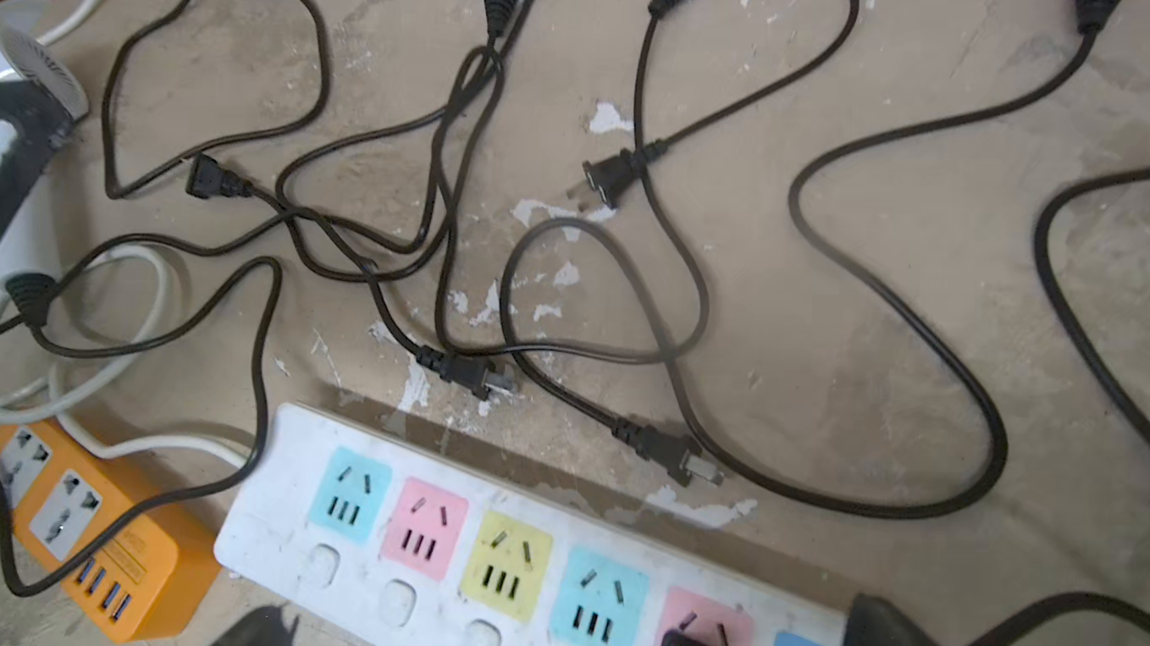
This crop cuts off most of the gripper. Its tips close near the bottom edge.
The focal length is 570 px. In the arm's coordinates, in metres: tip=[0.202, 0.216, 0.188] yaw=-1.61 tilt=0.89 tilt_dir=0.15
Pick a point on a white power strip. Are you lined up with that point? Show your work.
White power strip: pixel (459, 599)
Where the gripper would land if it went straight down: (650, 601)
Offset right in the picture ≈ -0.081 m
Offset up in the picture ≈ 0.000 m
Picture right, in the arm's axes = (cos(yaw), sin(yaw)) = (cos(-1.61), sin(-1.61)) = (-0.039, -0.999)
Picture up, in the arm's axes = (-sin(yaw), cos(yaw)) = (0.999, -0.039)
Move = offset right · picture right + offset up · picture up = -0.081 · (-0.039, -0.999) + 0.000 · (0.999, -0.039) = (0.003, 0.081) m
Goal = tip + move = (0.202, 0.216) + (0.003, 0.081) = (0.205, 0.297) m
Distance to move = √(0.003² + 0.081²) = 0.081 m
Lined up (within 0.02 m)? 0.081 ≥ 0.02, so no
